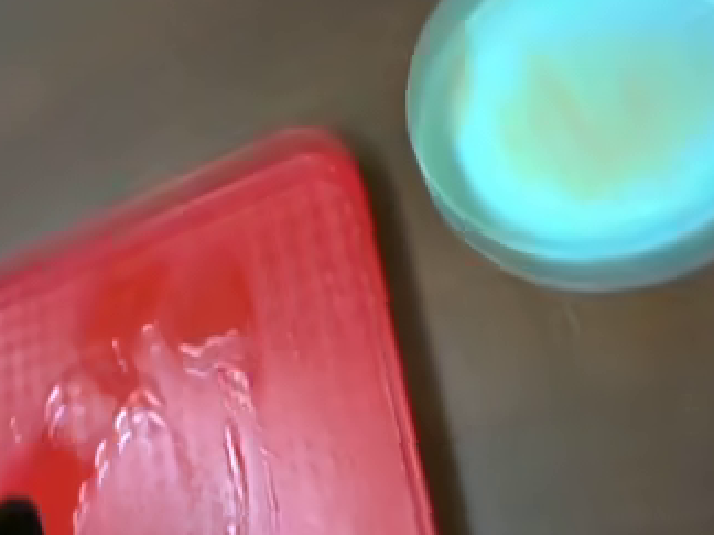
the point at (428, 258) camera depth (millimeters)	382
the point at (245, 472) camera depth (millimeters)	395
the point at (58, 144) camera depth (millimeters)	547
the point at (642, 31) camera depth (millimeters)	351
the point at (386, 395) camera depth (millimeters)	370
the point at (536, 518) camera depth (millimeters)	321
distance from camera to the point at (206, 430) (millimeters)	415
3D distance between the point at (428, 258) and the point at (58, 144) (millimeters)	322
